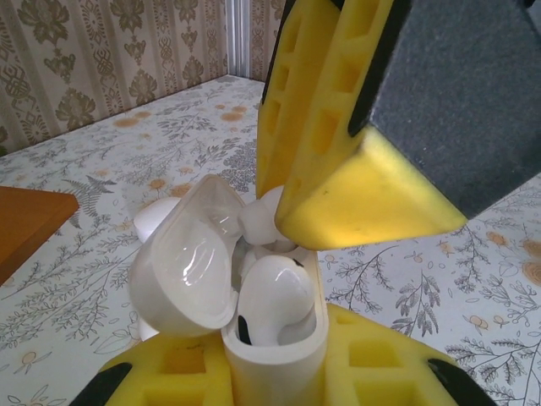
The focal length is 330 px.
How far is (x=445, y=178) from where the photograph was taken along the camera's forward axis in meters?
0.063

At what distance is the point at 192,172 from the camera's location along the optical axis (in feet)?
1.440

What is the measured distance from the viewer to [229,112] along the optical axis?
61.7 cm

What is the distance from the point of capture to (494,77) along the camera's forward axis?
0.057 meters

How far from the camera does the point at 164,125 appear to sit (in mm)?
558

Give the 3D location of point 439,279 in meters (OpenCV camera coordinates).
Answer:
(0.157, 0.071, 0.308)

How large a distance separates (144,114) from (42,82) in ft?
0.513

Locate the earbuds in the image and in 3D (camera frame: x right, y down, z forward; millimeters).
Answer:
[270, 292], at (0, 17, 61)

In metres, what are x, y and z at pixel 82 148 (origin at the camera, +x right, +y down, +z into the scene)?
(-0.282, -0.081, 0.482)

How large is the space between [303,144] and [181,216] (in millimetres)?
32

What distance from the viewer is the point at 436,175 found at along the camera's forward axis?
6.3cm

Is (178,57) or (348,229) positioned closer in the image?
(348,229)

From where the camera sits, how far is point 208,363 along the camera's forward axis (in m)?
0.061

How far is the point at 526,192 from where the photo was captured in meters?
0.437

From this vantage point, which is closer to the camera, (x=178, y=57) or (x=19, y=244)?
(x=19, y=244)

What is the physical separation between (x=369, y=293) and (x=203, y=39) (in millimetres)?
669

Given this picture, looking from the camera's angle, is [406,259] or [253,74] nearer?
[406,259]

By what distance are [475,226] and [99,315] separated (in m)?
0.392
